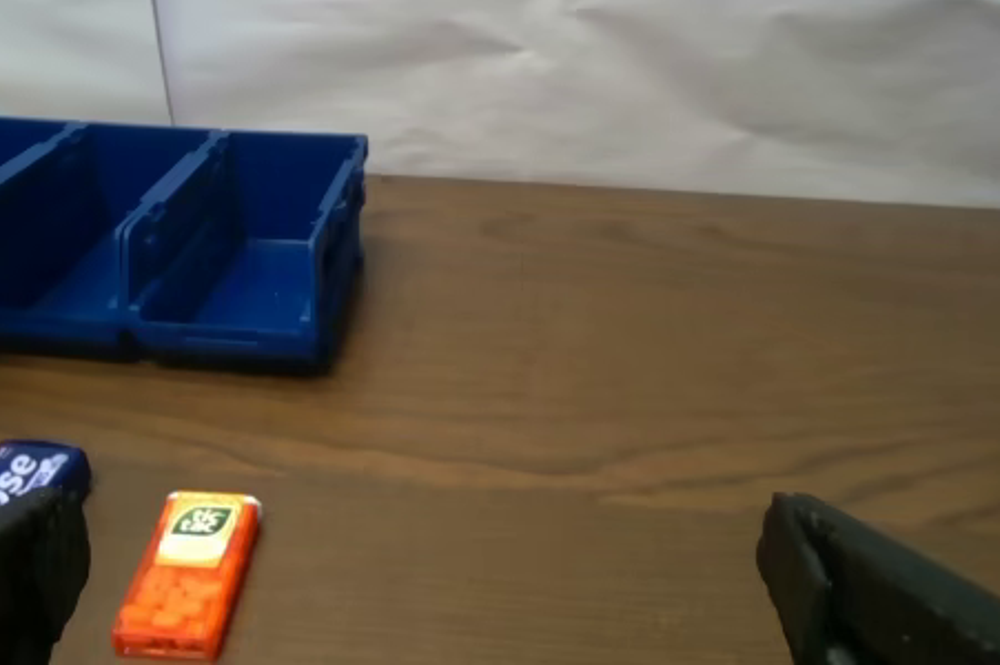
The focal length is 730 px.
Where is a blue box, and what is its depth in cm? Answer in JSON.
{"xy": [127, 240], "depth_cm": 34.7}
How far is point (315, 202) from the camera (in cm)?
50.1
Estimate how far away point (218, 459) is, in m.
0.33
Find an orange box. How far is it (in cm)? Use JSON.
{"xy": [171, 623], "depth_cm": 24.7}
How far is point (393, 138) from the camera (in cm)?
59.7
